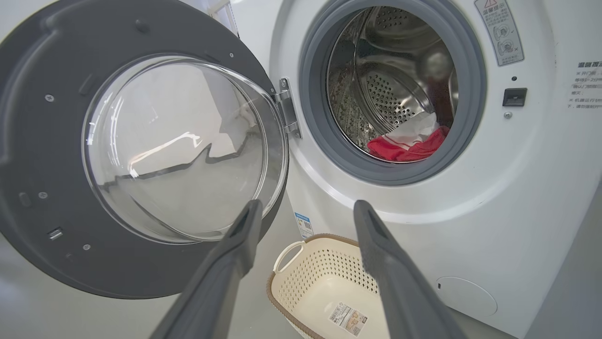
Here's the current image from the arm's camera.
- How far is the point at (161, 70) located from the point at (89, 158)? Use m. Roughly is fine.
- Somewhere around 0.14 m.
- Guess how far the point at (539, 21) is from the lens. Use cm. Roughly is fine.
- Estimated at 20 cm.
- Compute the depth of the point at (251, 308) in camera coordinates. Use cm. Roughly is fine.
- Its depth is about 58 cm.
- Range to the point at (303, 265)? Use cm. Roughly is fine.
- 57 cm, roughly.
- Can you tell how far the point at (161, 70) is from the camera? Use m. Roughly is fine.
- 0.30 m.
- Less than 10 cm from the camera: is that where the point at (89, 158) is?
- no
